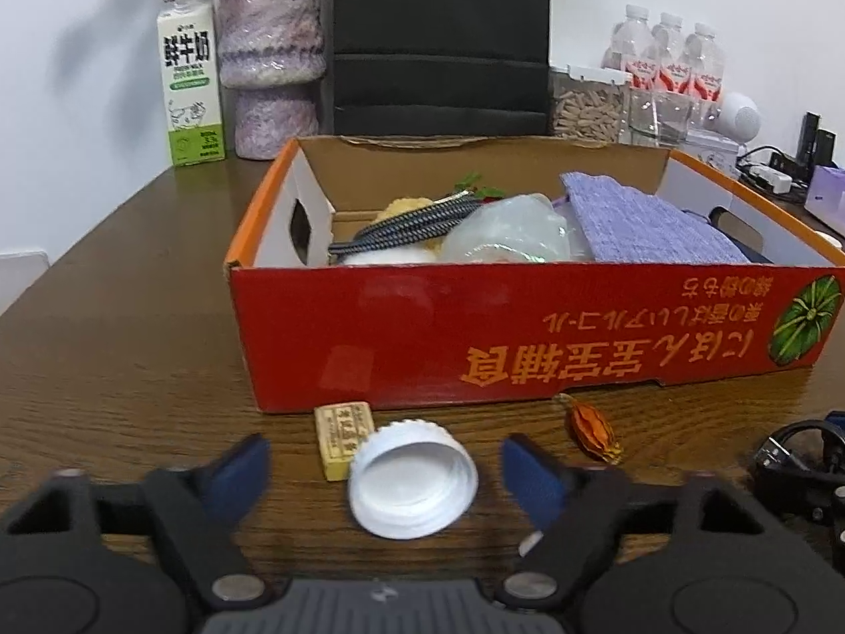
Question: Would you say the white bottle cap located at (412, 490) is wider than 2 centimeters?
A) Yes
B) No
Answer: A

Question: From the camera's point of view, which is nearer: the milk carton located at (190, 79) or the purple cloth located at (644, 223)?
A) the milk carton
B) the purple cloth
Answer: B

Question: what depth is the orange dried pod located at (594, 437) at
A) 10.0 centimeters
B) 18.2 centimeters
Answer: B

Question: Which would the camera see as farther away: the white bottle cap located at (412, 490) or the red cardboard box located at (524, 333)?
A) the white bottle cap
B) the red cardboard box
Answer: B

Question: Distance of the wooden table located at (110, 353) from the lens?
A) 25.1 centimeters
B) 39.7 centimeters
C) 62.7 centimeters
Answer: A

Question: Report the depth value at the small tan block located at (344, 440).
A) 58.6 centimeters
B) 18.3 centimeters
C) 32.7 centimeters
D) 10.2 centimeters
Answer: B

